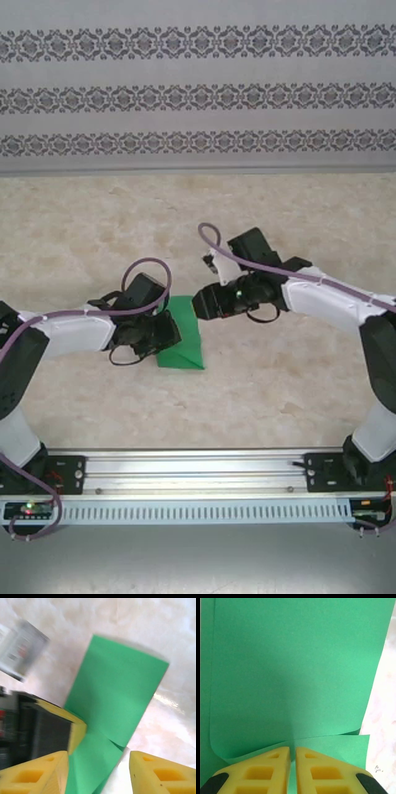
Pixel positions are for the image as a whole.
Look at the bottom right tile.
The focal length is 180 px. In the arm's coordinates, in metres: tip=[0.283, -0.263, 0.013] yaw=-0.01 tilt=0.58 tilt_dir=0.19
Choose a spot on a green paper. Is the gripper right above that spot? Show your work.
Green paper: at (298, 662)
Spot straight below the gripper: (291, 753)
Offset right in the image ~ 0.005 m
Offset up in the image ~ 0.049 m
Image right, in the arm's axes = (cos(yaw), sin(yaw)) = (cos(-0.01), sin(-0.01)) = (1.000, -0.010)
Image up, in the arm's axes = (-sin(yaw), cos(yaw)) = (0.010, 1.000)
Move = offset right * image right + offset up * image up = 0.005 * (1.000, -0.010) + 0.049 * (0.010, 1.000) = (0.005, 0.049) m
New position = tip + move = (0.283, -0.263) + (0.005, 0.049) = (0.288, -0.214) m
Distance to move = sqrt(0.005**2 + 0.049**2) = 0.049 m
Lined up (within 0.02 m)? 0.049 >= 0.02, so no
